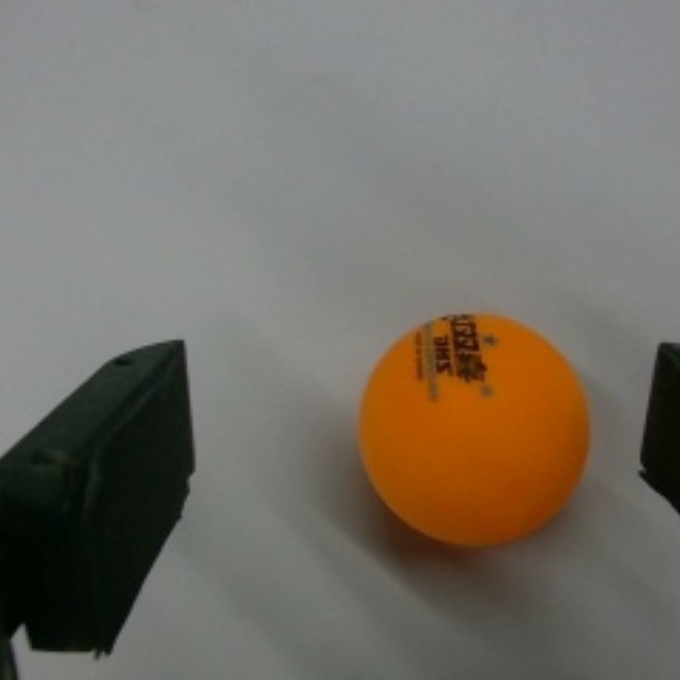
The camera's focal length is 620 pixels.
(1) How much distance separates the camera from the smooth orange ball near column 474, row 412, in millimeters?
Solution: 91 mm.
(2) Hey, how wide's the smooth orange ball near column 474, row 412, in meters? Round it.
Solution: 0.04 m.
